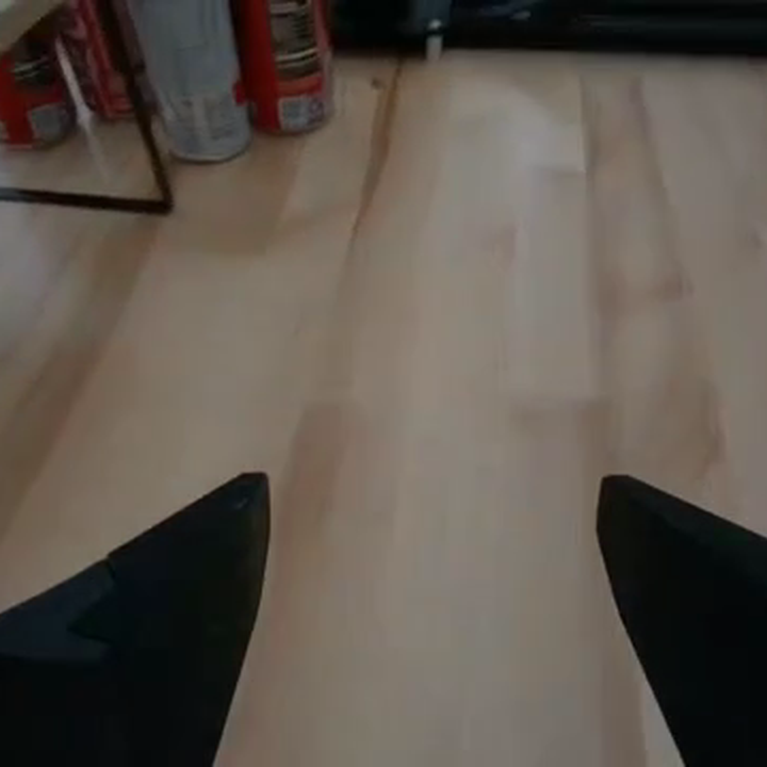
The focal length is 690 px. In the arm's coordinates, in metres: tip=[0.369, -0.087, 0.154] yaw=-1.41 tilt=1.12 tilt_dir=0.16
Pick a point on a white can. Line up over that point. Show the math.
White can: pixel (199, 43)
Spot straight below the gripper: below the picture
Offset right in the picture: about -0.113 m
Offset up in the picture: about 0.360 m
Picture right, in the arm's axes = (cos(yaw), sin(yaw)) = (cos(-1.41), sin(-1.41)) = (0.160, -0.987)
Picture up, in the arm's axes = (-sin(yaw), cos(yaw)) = (0.987, 0.160)
Move = offset right * picture right + offset up * picture up = -0.113 * (0.160, -0.987) + 0.360 * (0.987, 0.160) = (0.337, 0.169) m
New position = tip + move = (0.369, -0.087) + (0.337, 0.169) = (0.706, 0.082) m
Length of the move = sqrt(0.337^2 + 0.169^2) = 0.377 m
Lined up before moving (within 0.02 m)? 0.377 >= 0.02, so no
